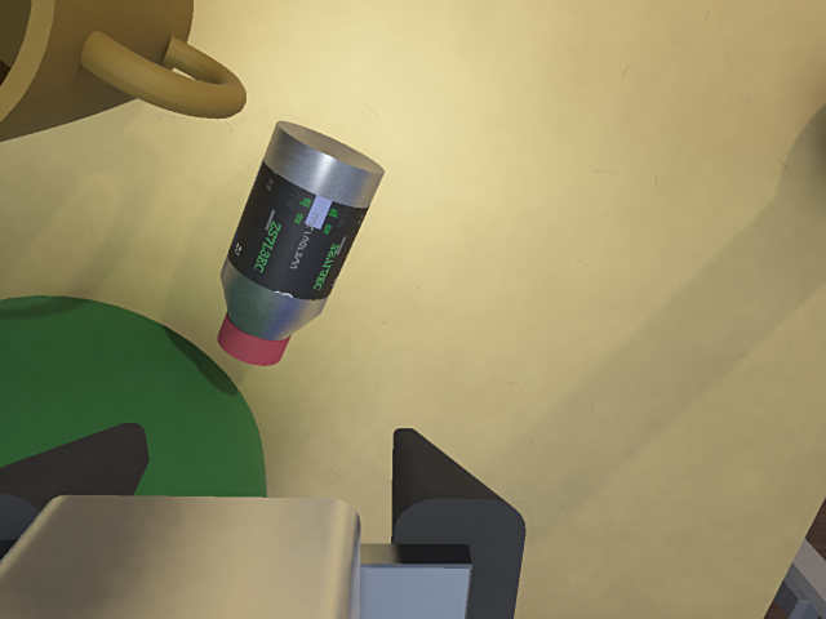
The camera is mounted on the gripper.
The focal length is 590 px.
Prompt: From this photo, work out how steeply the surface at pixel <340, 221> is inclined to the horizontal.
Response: 36 deg

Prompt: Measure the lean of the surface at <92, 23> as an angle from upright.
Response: 0 deg

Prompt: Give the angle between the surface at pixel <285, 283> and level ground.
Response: 8 deg

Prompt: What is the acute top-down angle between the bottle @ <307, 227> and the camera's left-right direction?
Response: 64 deg

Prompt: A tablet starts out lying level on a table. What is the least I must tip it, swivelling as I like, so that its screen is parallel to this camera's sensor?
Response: 24 deg

